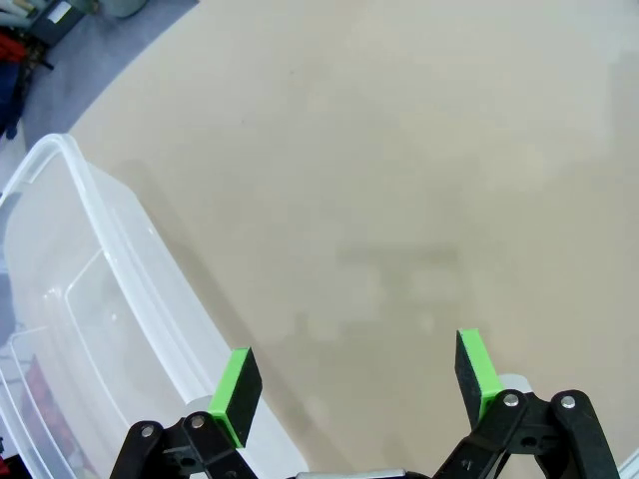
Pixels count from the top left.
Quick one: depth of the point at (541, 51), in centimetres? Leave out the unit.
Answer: 23.2
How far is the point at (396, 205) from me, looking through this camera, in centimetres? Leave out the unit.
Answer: 24.4
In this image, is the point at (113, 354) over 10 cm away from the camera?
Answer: Yes
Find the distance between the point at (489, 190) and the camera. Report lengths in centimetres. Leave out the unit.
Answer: 23.2
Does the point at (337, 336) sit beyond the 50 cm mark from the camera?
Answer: No
